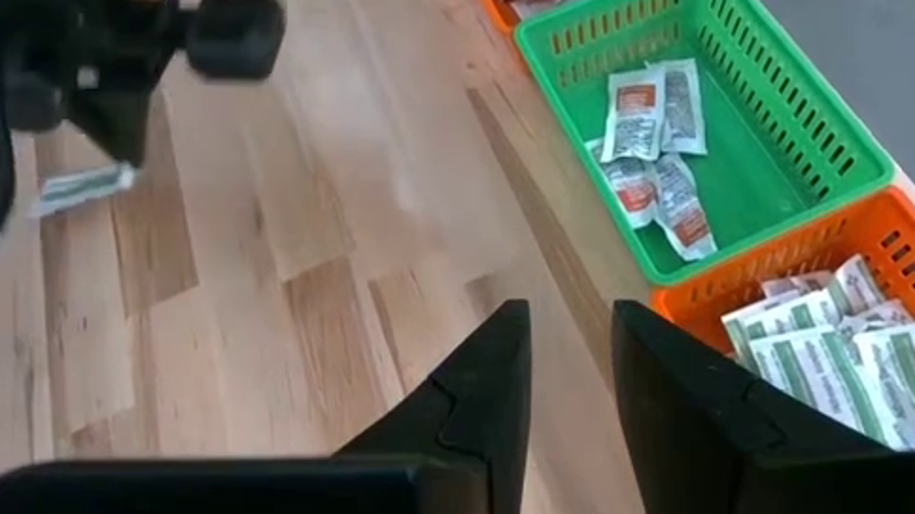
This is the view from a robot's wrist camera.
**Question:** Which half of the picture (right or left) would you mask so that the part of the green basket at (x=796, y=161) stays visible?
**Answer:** left

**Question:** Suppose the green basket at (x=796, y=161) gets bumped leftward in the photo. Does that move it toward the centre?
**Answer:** yes

